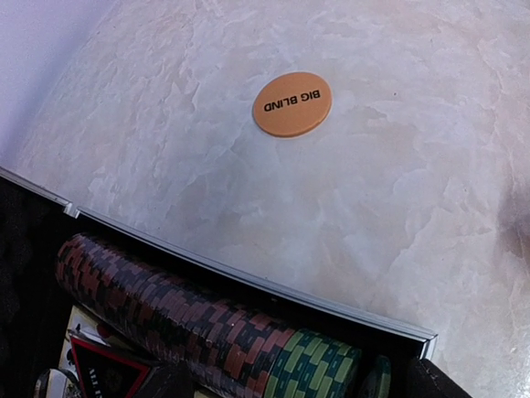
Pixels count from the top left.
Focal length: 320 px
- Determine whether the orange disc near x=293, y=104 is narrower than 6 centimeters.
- Yes.
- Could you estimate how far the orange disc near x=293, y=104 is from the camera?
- Approximately 186 millimeters.
